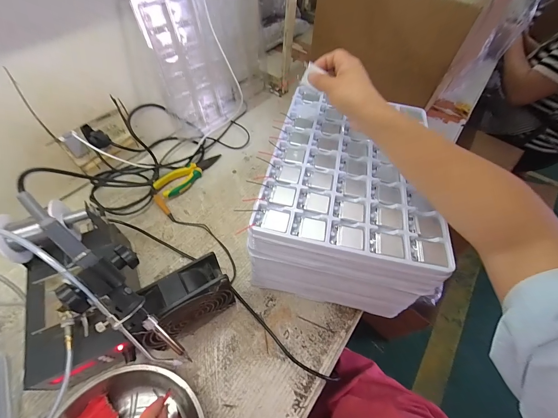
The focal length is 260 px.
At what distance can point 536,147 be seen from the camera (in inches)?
35.83

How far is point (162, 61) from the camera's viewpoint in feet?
1.566

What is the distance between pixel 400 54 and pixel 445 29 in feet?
0.328

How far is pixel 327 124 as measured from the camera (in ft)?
1.375

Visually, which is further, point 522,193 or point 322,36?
point 322,36

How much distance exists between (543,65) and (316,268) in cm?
100.4

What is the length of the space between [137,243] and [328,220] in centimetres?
34.3

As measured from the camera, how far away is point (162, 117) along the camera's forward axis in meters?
0.568

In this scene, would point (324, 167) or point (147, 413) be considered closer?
point (147, 413)

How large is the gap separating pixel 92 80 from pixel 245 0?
34.9 centimetres

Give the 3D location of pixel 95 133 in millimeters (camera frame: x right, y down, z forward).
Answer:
(-366, -151, 509)

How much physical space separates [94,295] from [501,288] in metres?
0.386

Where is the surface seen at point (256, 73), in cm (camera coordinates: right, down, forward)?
(-5.9, -35.4, 66.5)

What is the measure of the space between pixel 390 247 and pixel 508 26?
2.264 feet

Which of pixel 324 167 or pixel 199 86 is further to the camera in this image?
pixel 199 86

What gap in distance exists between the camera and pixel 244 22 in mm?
566

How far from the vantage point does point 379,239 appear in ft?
0.982

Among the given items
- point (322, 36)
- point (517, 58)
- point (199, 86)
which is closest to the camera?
point (199, 86)

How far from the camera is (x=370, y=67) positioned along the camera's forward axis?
0.652m

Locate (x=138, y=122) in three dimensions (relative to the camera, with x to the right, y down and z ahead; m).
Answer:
(-0.290, -0.179, 0.528)

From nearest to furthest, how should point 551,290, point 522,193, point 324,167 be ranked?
point 551,290 < point 522,193 < point 324,167

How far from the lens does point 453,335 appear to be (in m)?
0.899

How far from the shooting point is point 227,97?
0.612 m
